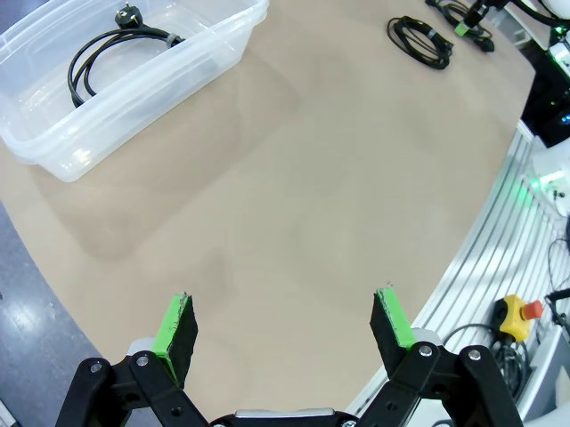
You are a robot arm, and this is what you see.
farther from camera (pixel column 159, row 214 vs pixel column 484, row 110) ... Pixel column 484, row 110.
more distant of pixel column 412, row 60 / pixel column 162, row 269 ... Pixel column 412, row 60.
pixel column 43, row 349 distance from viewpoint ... 91.7 centimetres.
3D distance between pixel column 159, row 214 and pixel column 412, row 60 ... 50.4 centimetres.
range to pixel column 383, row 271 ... 37.0 centimetres.
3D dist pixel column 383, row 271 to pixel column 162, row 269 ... 25.0 centimetres.
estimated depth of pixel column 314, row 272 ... 35.0 centimetres.
